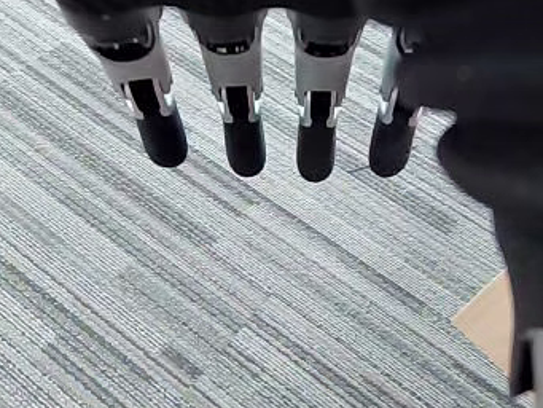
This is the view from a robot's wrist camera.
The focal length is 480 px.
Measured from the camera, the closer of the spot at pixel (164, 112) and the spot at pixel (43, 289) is the spot at pixel (164, 112).
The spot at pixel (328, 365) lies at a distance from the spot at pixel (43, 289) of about 31.3 centimetres.
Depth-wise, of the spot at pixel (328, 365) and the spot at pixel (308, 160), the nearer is the spot at pixel (308, 160).
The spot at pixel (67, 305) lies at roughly 52.1 centimetres from the camera.
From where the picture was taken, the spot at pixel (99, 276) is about 54.2 centimetres away.
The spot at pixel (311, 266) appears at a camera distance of 56.5 centimetres.
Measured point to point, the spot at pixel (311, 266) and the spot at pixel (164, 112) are 44.6 centimetres apart.
